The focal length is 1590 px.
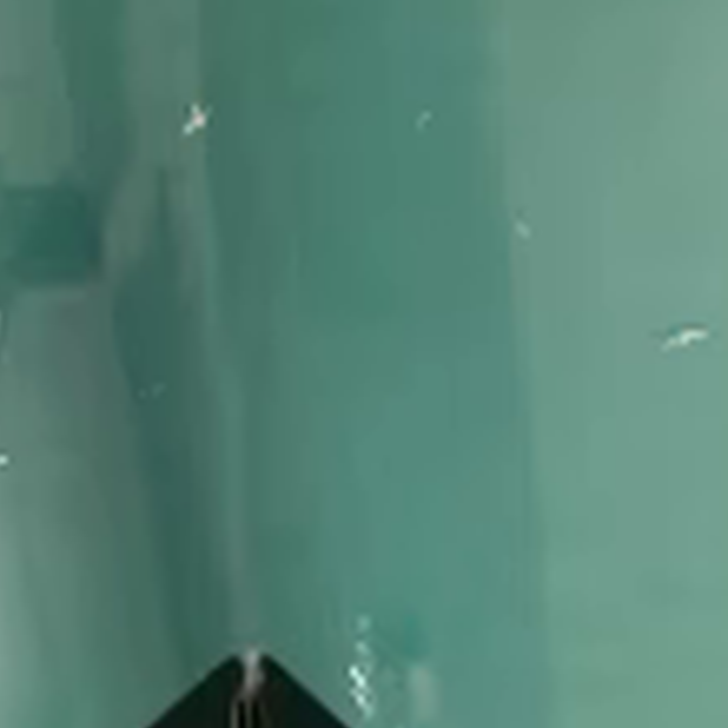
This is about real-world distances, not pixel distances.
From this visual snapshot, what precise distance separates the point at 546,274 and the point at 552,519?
0.064 m

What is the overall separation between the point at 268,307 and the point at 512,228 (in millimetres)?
61

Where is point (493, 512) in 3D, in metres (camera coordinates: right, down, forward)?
(0.032, 0.037, 0.397)

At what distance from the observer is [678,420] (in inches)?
15.95

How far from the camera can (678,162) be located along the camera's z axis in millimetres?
384

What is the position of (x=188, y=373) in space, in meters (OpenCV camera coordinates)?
(-0.040, 0.002, 0.364)

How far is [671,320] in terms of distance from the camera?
0.396 metres

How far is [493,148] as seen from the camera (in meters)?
0.371

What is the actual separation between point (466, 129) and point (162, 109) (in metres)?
0.070

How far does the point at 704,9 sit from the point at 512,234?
0.067 metres

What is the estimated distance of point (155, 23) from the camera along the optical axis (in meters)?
0.342

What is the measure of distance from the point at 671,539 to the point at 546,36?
13.4cm

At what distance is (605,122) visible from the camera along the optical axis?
37.7 centimetres

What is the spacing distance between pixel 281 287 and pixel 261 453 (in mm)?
40

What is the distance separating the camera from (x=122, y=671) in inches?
14.89

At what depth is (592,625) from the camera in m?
0.415

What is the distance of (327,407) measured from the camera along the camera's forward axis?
1.234 feet

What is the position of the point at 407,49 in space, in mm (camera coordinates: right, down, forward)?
(9, -70, 359)
